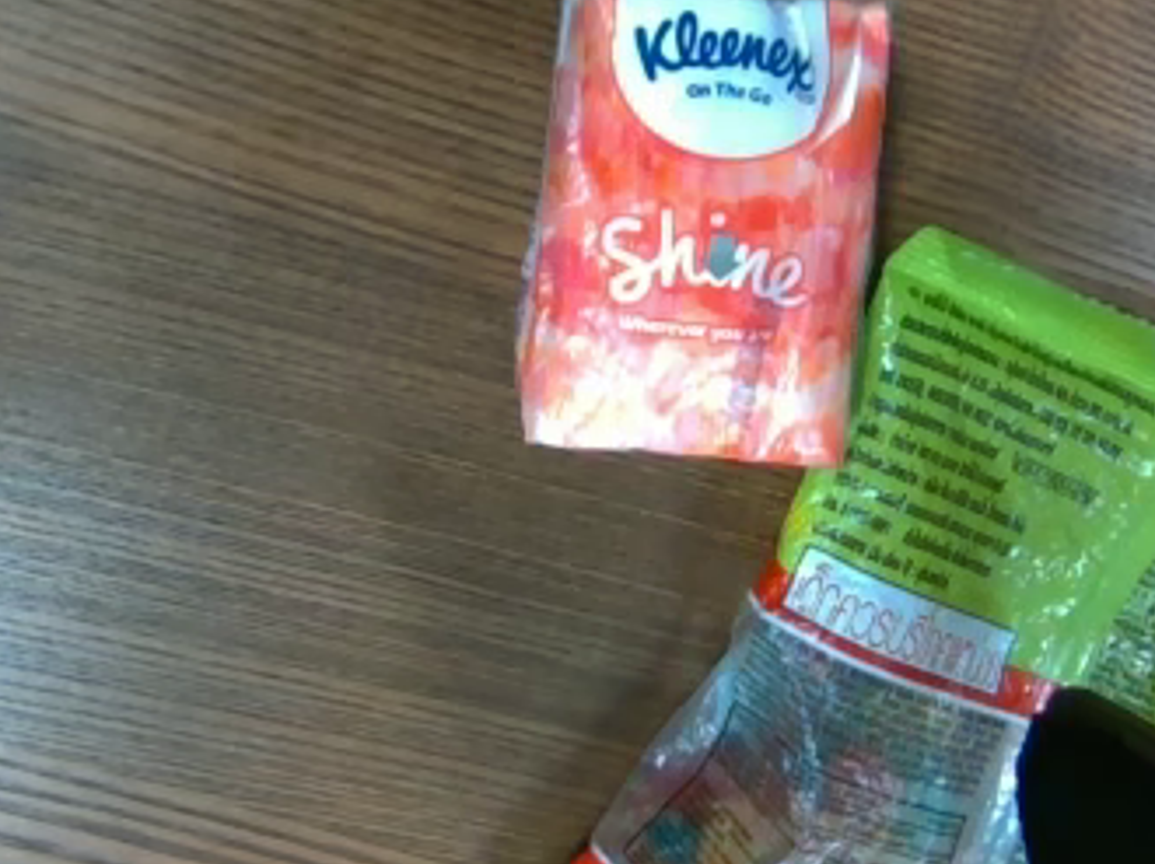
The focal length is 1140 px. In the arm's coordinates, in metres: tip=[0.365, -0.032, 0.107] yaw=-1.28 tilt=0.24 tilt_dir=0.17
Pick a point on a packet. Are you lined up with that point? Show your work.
Packet: pixel (719, 82)
Going straight down, the gripper lands at: (437, 393)
Gap right in the image ~ 0.042 m
Gap up in the image ~ 0.056 m
Image right, in the arm's axes = (cos(yaw), sin(yaw)) = (cos(-1.28), sin(-1.28)) = (0.287, -0.958)
Image up, in the arm's axes = (-sin(yaw), cos(yaw)) = (0.958, 0.287)
Move = gap right * image right + gap up * image up = 0.042 * (0.287, -0.958) + 0.056 * (0.958, 0.287) = (0.066, -0.024) m
Goal = tip + move = (0.365, -0.032) + (0.066, -0.024) = (0.431, -0.056) m
Length of the move = sqrt(0.066**2 + (-0.024)**2) = 0.070 m
Lined up (within 0.02 m)? 0.070 >= 0.02, so no
